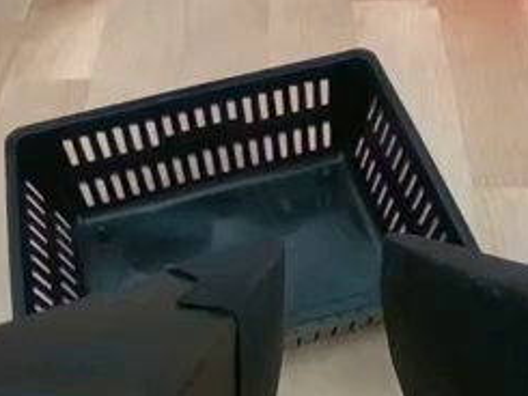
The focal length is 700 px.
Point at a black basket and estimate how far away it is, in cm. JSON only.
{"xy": [223, 192], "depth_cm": 31.7}
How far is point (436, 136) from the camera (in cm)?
33.8
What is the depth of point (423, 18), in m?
0.391
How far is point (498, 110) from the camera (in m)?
0.347
